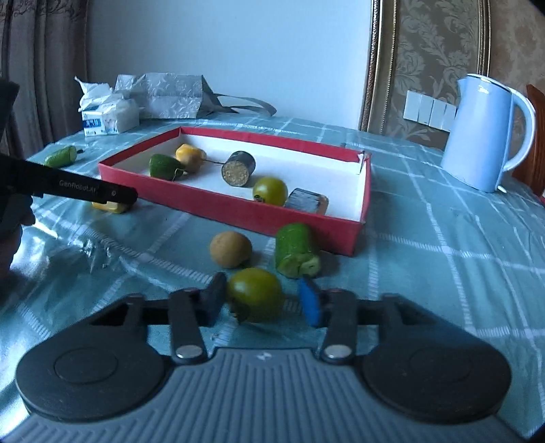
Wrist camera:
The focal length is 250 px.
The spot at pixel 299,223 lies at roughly 0.19 m from the camera.
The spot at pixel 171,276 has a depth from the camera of 0.18 m.
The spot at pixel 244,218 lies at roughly 0.22 m from the camera.
